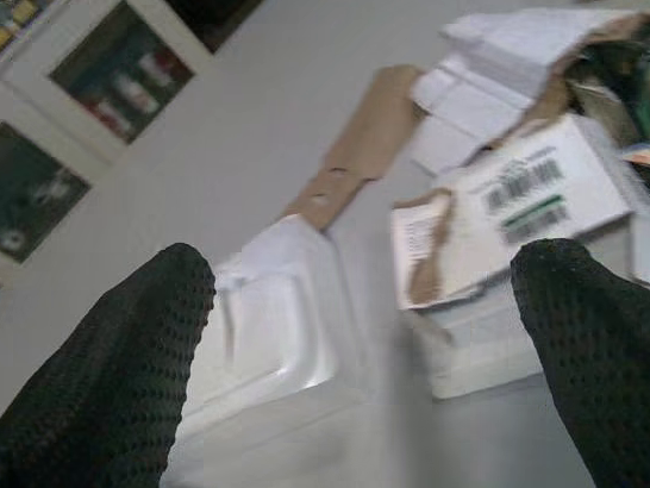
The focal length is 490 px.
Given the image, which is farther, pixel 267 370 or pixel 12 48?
pixel 12 48

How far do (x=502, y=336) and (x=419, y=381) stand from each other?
0.041 meters

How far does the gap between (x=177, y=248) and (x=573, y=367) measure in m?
0.075

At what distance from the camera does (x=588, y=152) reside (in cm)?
19.8

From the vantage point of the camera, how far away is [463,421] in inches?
7.36

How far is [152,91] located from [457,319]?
1.087 m

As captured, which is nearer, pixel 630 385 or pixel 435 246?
pixel 630 385

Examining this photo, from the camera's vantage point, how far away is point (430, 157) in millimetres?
293

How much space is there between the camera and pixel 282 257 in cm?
26.4

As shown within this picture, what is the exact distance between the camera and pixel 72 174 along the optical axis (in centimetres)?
107.2

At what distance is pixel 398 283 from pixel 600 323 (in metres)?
0.170

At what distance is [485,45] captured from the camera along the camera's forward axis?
0.298 m

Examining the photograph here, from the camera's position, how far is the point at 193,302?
9.2cm

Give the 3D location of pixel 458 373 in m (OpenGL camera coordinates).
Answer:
(0.054, -0.052, -0.197)

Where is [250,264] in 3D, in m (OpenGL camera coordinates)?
(-0.042, -0.012, -0.275)

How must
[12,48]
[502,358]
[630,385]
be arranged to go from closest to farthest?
[630,385]
[502,358]
[12,48]

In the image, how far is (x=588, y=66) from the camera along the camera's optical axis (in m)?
0.237
